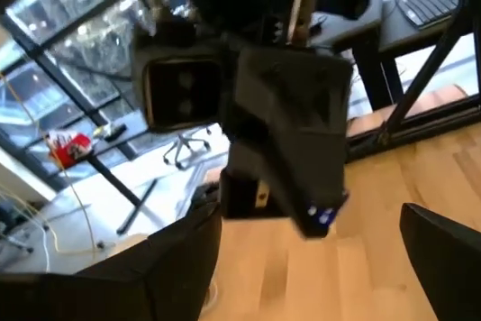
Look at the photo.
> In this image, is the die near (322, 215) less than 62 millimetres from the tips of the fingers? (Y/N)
Y
